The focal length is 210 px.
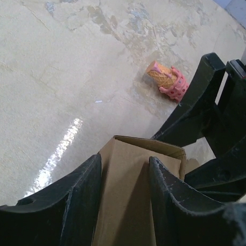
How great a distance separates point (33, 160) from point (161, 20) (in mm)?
332

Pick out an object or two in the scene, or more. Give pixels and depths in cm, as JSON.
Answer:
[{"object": "box", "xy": [122, 210], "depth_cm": 13.0}, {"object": "toy ice-cream cone", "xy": [167, 81], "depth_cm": 29.0}]

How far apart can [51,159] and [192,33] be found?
0.358 metres

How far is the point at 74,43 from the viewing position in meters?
0.297

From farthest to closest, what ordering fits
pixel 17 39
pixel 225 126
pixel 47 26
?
pixel 47 26 → pixel 17 39 → pixel 225 126

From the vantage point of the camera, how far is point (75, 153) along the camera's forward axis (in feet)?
0.777

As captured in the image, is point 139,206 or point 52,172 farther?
point 52,172

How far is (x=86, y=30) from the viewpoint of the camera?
31.3 cm

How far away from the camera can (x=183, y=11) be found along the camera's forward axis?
43.2cm

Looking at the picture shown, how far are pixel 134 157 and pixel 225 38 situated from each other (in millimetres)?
435

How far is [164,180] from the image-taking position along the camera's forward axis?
0.096 meters

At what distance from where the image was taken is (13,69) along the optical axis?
250 millimetres

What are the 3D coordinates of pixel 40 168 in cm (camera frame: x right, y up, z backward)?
(-8.4, -4.6, -21.8)

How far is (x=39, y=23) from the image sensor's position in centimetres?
29.0

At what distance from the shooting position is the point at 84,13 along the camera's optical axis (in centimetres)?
32.7

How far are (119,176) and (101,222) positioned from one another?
0.097 ft

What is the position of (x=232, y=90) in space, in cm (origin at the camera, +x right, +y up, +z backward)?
(8.3, 2.4, -15.3)

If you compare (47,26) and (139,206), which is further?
(47,26)
